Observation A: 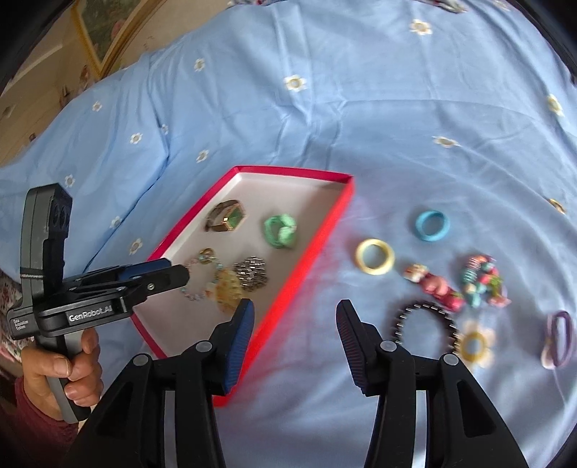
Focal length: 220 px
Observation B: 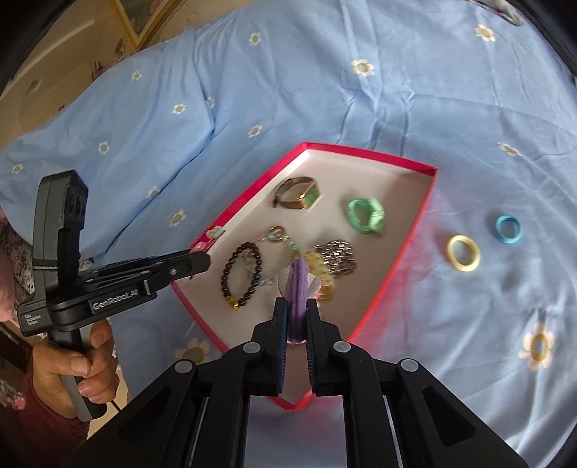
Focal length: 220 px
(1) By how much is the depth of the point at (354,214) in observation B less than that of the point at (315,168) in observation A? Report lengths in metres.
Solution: 0.116
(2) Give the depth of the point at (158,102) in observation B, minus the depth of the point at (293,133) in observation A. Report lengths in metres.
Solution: 0.132
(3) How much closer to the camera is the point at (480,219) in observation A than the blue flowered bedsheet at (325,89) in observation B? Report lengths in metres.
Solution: 0.231
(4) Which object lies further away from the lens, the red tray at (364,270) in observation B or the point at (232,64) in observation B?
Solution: point at (232,64) in observation B
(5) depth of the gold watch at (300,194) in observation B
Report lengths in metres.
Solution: 0.260
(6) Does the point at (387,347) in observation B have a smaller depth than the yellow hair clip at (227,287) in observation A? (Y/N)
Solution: Y
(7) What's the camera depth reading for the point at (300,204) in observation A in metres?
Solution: 0.284
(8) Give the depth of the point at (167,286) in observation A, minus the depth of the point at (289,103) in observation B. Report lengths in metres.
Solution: -0.309
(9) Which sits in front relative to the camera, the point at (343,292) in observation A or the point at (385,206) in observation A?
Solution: point at (343,292) in observation A
